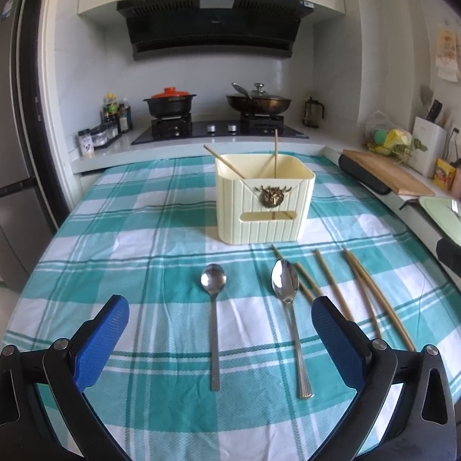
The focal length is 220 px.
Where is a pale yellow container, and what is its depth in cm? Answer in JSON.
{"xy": [245, 221], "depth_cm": 36.0}
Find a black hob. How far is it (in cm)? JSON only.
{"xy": [251, 125], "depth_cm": 91.4}
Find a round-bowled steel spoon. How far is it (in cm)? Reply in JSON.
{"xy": [213, 277], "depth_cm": 30.8}
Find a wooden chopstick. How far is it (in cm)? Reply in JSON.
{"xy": [394, 319], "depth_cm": 23.3}
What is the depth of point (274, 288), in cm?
30.0
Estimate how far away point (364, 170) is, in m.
0.550
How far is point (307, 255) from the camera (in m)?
0.360
